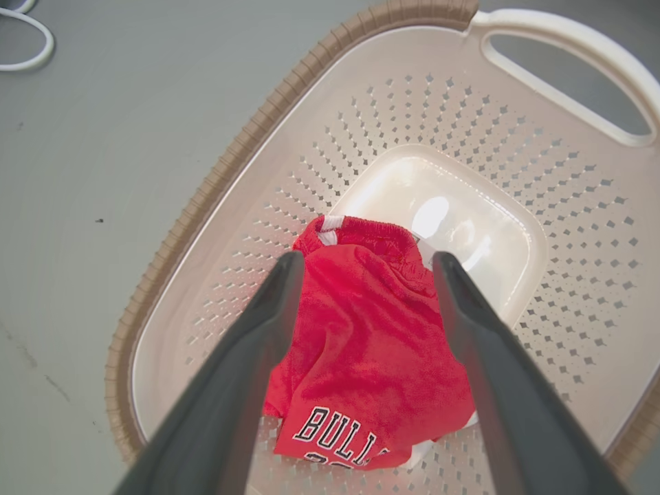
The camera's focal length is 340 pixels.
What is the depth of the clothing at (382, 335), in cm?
22.1
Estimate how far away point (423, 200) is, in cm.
30.9
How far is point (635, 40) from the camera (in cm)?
30.8
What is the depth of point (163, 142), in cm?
34.8
